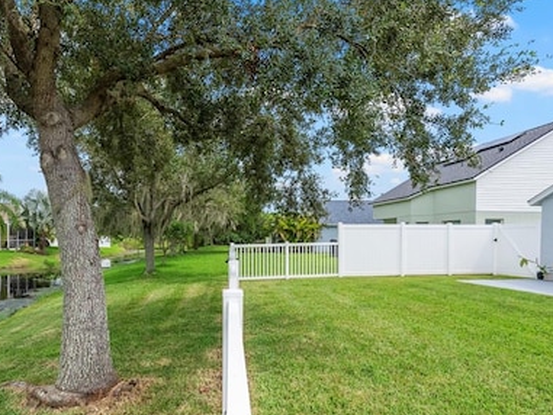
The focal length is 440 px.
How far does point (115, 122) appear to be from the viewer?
736 centimetres

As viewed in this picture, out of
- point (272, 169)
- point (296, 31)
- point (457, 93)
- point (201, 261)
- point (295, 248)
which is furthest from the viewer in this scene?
point (201, 261)

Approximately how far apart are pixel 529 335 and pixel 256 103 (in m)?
5.22

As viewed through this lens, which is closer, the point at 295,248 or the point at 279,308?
the point at 279,308

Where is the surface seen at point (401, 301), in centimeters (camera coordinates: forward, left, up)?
(1008, -273, -210)

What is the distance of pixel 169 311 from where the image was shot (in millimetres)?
9725

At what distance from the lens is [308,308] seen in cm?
929

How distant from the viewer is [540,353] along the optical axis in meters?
5.95

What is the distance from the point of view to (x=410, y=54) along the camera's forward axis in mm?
5004

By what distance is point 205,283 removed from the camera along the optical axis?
47.9 feet

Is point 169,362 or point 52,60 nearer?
point 52,60

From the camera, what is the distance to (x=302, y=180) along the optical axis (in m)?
8.92

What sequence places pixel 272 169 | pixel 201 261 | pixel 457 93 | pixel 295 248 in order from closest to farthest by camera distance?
1. pixel 457 93
2. pixel 272 169
3. pixel 295 248
4. pixel 201 261

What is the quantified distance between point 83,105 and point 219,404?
12.3 feet

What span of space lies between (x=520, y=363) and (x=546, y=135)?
59.0 ft

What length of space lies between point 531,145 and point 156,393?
67.7 feet

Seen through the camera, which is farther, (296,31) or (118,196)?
(118,196)

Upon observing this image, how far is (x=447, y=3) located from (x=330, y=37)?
168cm

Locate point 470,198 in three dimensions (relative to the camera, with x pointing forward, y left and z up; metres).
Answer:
(20.54, -8.45, 0.36)

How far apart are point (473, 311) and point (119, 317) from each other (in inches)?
285

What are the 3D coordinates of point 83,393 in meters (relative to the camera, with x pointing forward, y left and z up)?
(4.29, 2.00, -1.92)

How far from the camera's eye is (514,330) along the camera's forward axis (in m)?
7.21

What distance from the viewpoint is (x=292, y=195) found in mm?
9058
